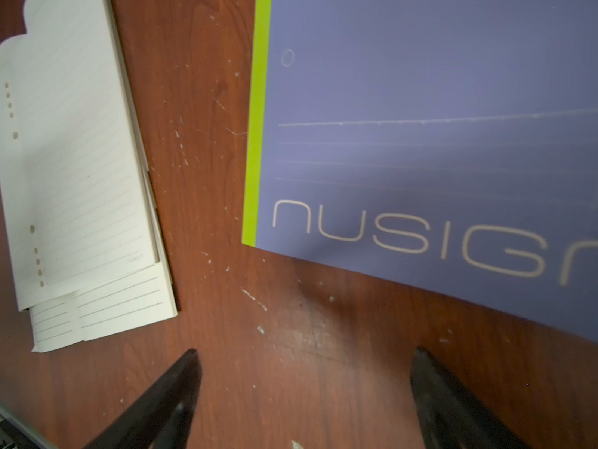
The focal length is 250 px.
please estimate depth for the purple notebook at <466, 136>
around 79 millimeters
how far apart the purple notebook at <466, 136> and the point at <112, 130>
around 213 millimeters
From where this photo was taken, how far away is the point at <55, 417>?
around 269 millimeters
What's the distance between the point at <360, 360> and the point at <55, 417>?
around 346 millimeters
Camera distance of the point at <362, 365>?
around 103 millimeters
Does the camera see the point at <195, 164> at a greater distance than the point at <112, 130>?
no
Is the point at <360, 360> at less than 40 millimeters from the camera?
no
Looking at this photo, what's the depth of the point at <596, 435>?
around 71 millimeters
